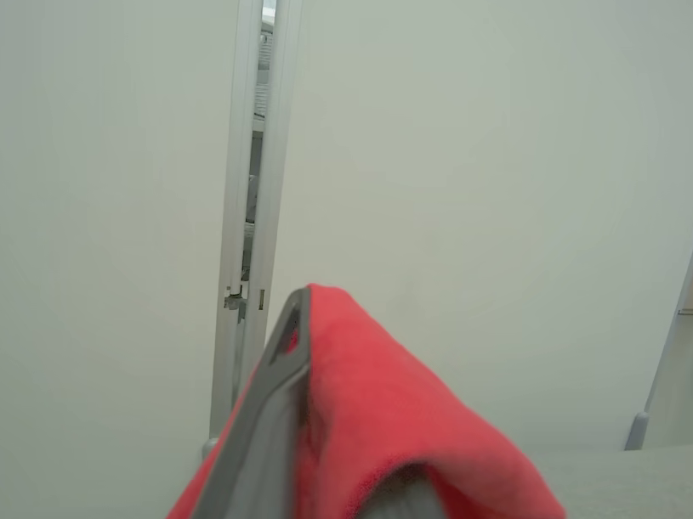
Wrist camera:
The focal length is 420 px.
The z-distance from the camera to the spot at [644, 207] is 89.8cm.
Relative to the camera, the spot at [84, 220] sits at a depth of 54.7cm.
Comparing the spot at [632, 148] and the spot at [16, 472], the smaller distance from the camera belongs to the spot at [16, 472].
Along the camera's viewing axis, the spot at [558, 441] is 94.6cm out.
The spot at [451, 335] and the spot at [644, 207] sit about 49.1cm from each other.
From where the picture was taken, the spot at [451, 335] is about 79.6cm away.
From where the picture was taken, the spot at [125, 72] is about 53.2cm away.
